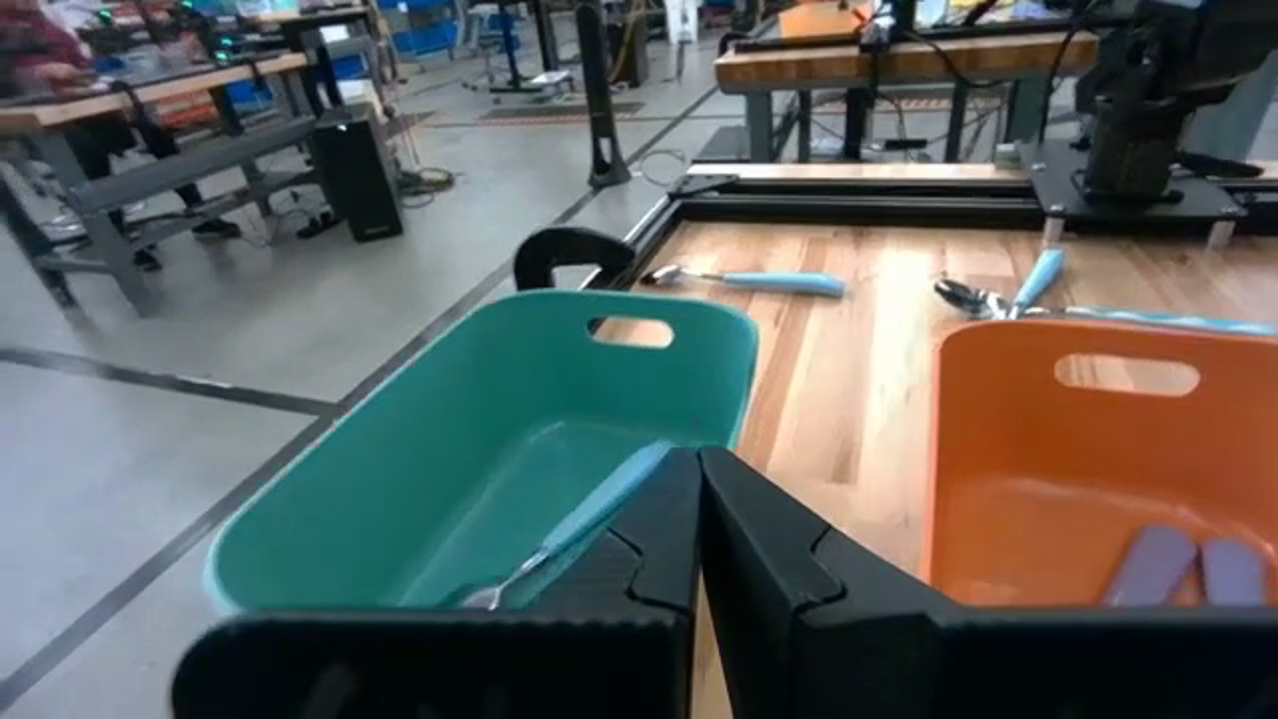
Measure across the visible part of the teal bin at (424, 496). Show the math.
True span ≈ 22.1 cm
Opposite edges: (214, 602), (727, 307)
Apparent span = √((727 - 214)² + (602 - 307)²) = 592 px
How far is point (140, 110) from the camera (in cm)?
256.2
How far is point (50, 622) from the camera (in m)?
1.369
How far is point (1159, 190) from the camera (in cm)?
48.4
